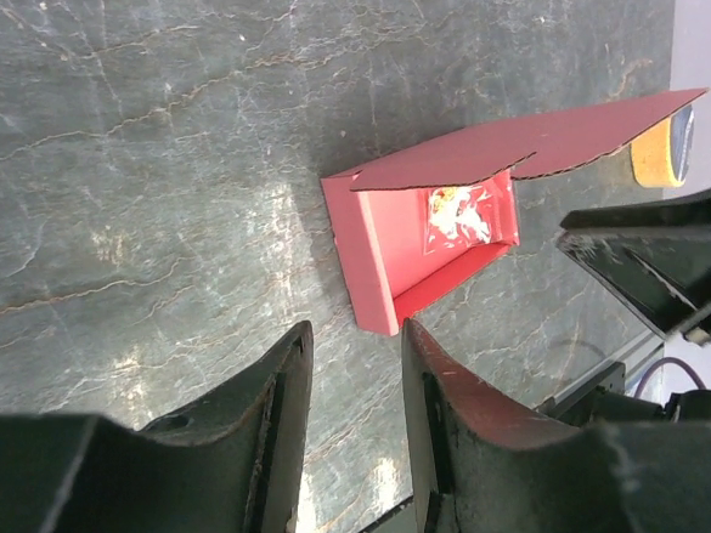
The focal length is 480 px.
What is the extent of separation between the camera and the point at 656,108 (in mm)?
187

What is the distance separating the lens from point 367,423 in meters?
0.26

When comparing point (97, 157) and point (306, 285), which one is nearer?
point (97, 157)

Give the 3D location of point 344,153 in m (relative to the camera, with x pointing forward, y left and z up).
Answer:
(0.235, 0.005, 0.055)

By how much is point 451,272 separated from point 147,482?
0.25 metres

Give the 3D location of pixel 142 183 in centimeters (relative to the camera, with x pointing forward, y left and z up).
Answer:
(17.0, 7.6, 2.9)

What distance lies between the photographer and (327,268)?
0.23m

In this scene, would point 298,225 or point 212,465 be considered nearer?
point 212,465

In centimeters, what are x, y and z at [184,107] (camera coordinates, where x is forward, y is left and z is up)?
(17.8, 6.4, 5.9)

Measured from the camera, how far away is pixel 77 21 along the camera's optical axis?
0.500 feet

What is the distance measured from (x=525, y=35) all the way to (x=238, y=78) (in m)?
0.25

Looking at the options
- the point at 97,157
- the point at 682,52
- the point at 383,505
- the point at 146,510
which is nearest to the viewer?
the point at 146,510

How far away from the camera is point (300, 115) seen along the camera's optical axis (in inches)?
8.46

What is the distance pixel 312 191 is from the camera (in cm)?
22.3

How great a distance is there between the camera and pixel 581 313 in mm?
465

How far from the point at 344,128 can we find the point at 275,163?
4.5 cm

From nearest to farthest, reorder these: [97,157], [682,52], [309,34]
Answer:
[97,157] < [309,34] < [682,52]

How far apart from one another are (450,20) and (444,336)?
0.636 feet

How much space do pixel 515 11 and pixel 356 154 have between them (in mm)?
192

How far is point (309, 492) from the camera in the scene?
0.24m

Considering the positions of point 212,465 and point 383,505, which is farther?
point 383,505

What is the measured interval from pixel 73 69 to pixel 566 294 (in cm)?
41.3

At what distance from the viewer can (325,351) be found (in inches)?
9.30
